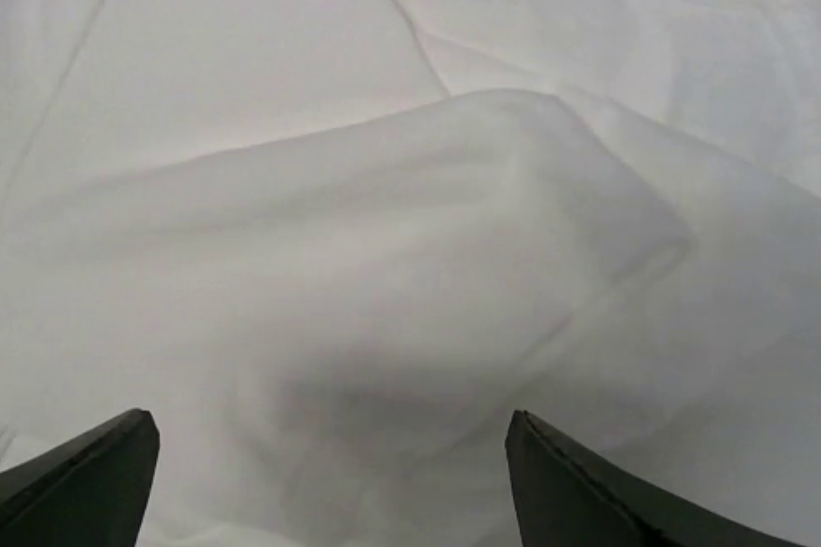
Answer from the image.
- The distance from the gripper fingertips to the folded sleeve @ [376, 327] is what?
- ~7.7 centimeters
